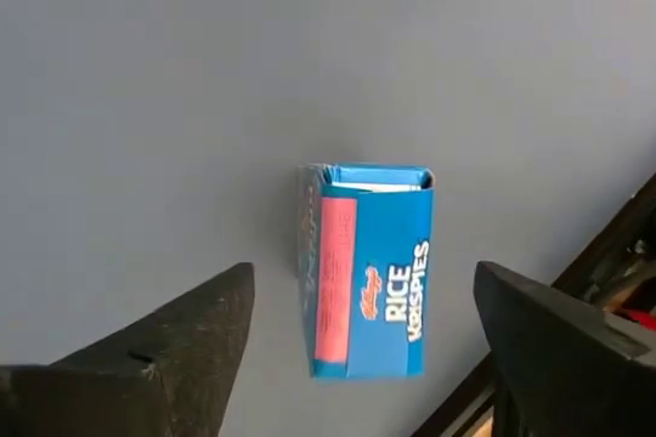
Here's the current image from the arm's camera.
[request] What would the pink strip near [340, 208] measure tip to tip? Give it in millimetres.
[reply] Best guess, 58 mm.
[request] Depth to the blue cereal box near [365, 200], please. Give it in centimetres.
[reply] It's 13.0 cm away.
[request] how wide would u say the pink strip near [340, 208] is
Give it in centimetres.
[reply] Just about 1.0 cm.
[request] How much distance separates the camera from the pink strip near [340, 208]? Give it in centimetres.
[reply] The depth is 13.1 cm.
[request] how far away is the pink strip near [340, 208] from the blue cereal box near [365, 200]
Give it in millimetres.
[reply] About 8 mm.
